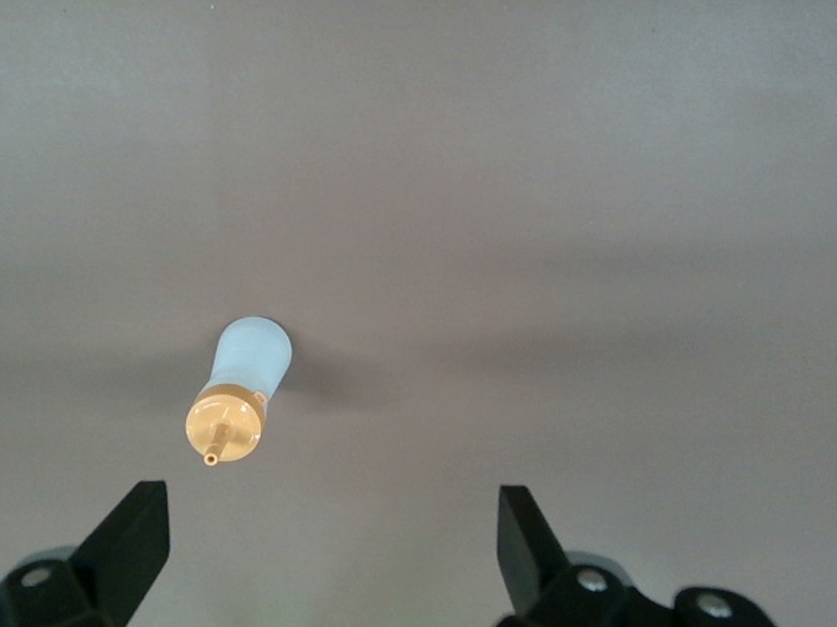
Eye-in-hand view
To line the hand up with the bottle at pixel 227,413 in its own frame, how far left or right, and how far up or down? The gripper should go 8.9cm to the left and 5.1cm down.
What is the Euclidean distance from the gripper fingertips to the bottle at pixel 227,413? Around 24.4cm to the bottle at pixel 227,413.
